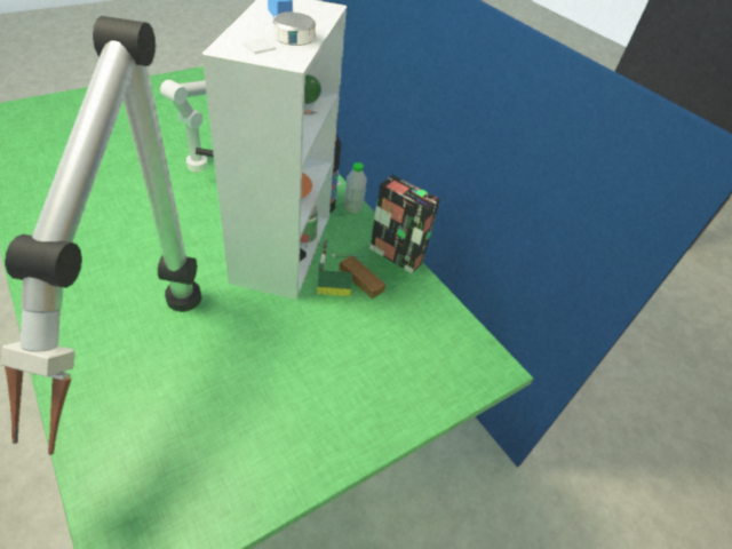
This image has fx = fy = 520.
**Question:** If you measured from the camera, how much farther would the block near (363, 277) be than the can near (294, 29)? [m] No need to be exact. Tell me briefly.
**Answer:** 0.4 meters farther.

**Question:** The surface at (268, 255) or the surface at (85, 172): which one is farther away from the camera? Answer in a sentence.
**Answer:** The surface at (268, 255) is the farther one.

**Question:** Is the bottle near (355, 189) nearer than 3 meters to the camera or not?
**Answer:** Yes.

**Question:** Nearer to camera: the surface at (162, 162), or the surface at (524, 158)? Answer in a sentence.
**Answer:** The surface at (162, 162) is closest.

